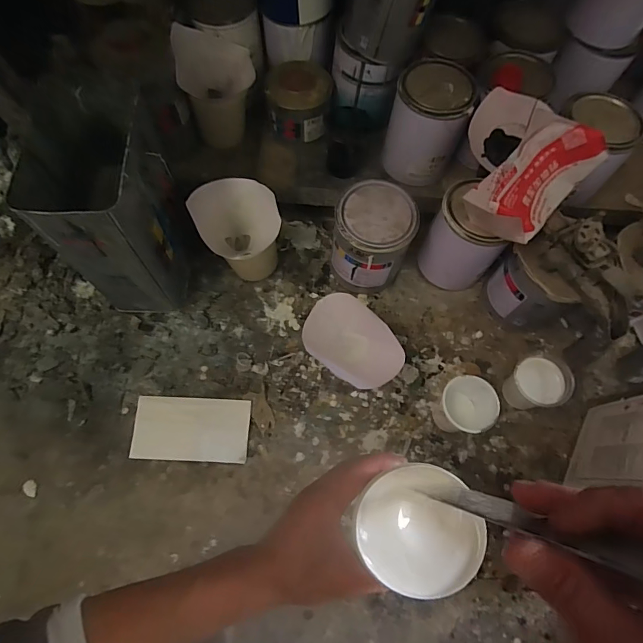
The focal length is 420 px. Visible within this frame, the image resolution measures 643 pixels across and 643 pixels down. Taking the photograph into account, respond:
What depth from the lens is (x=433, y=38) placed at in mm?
581

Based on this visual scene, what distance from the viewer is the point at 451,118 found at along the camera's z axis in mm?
537

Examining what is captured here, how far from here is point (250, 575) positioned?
31.5 cm

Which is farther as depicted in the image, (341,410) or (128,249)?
(341,410)

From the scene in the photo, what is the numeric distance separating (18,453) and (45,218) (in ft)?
1.10

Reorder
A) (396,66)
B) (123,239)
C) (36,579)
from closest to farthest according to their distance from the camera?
(123,239), (36,579), (396,66)

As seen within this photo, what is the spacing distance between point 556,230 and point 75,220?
1.720 feet

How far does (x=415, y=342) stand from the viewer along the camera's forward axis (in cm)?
61.0

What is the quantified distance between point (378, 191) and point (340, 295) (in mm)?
156

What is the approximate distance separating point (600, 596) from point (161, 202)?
0.53 metres

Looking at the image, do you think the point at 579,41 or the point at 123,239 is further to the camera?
the point at 579,41

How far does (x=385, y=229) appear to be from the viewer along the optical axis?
52.4cm

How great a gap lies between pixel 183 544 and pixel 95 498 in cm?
12.6

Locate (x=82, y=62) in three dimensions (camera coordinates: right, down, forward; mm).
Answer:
(-294, -319, 512)

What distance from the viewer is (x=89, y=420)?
1.826 feet

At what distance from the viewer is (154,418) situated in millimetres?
562

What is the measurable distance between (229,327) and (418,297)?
29.1 cm

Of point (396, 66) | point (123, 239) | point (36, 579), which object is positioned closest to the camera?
point (123, 239)

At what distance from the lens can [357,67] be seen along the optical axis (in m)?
0.58

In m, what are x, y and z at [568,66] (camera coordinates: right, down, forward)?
(0.366, -0.379, 0.617)

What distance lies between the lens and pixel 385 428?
0.57 meters

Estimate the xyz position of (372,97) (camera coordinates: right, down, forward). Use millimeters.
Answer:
(74, -328, 609)
